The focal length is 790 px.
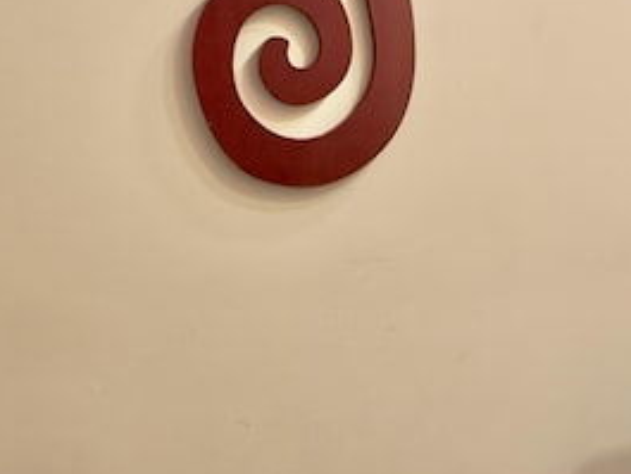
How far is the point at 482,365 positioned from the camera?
1.11 meters

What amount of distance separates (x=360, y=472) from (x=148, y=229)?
451mm

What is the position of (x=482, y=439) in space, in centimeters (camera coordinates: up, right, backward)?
(-30, 25, -114)

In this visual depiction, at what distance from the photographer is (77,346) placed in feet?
3.17

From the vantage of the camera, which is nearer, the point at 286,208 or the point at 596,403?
the point at 286,208

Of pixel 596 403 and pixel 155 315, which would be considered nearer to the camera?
pixel 155 315

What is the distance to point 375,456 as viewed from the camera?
3.60 feet

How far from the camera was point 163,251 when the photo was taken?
3.16ft

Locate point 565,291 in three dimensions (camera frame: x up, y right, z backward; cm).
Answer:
(-8, 36, -111)

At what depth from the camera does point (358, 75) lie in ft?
3.16

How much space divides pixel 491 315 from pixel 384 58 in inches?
15.2

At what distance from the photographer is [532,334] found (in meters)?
1.11

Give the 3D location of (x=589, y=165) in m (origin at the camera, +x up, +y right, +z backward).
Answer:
(0.10, 0.38, -1.07)

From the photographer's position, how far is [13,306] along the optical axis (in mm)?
938

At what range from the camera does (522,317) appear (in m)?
1.10

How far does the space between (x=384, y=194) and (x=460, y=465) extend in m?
0.43

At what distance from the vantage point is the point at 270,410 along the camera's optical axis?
1043mm

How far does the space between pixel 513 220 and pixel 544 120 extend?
0.45ft

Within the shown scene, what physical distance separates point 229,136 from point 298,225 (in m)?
0.14

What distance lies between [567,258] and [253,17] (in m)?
0.54
